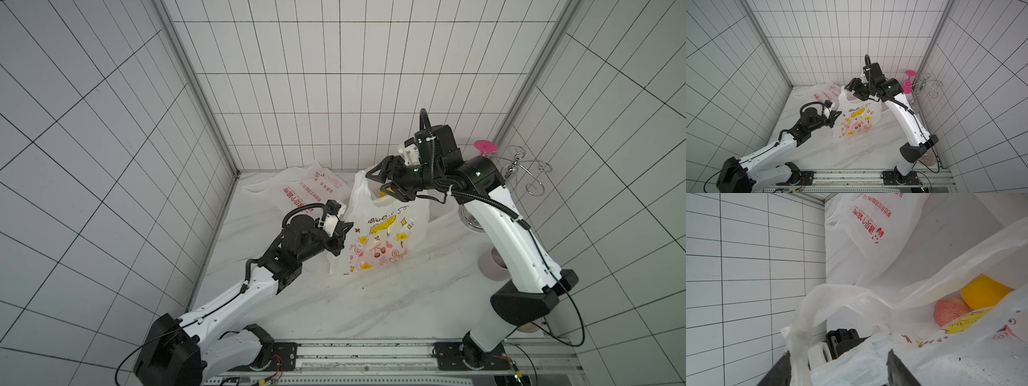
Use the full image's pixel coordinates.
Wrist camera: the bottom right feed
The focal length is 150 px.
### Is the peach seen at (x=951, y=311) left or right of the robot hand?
The peach seen at (x=951, y=311) lies to the gripper's right.

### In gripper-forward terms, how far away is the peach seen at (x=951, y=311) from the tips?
In the gripper's forward direction, the gap from the tips to the peach seen at (x=951, y=311) measures 195mm.

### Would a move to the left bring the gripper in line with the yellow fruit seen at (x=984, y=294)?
no

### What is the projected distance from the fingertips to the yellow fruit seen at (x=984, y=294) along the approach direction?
Along where the gripper points, the separation between its tips and the yellow fruit seen at (x=984, y=294) is 173mm.

